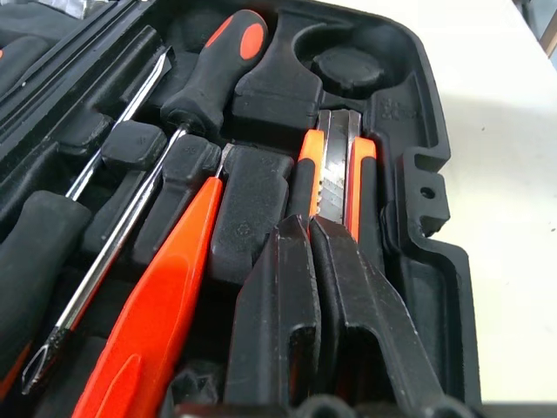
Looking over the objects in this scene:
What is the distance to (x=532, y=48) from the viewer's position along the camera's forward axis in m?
0.232

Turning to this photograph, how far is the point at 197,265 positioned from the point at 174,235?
12 millimetres

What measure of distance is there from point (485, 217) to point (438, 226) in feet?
0.159

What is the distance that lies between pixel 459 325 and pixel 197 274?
2.68 inches

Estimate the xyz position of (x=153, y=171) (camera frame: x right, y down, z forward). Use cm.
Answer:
(-4.2, -1.3, 11.5)

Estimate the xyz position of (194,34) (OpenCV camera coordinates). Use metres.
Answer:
(-0.044, -0.093, 0.180)

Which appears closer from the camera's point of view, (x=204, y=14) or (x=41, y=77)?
(x=41, y=77)

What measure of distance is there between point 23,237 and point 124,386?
0.170 feet

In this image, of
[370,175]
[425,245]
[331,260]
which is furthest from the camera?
[370,175]

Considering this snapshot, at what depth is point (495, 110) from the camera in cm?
18.3

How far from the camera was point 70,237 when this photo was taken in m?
0.098

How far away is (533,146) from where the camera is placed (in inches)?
6.63

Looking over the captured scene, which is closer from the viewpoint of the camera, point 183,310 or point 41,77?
point 183,310

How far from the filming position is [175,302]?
0.084 m

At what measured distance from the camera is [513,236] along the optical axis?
0.135 meters

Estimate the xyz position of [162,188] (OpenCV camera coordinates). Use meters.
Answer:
(-0.038, -0.007, 0.112)

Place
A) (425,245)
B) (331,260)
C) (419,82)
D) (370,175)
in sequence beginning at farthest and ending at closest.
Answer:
(419,82) → (370,175) → (425,245) → (331,260)

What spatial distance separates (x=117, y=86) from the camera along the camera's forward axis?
14.3 cm

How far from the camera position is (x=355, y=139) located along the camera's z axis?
133 mm

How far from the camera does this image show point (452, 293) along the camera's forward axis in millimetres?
92

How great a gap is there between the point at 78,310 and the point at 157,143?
0.060 metres

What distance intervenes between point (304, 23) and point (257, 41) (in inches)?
1.26

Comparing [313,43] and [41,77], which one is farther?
[313,43]
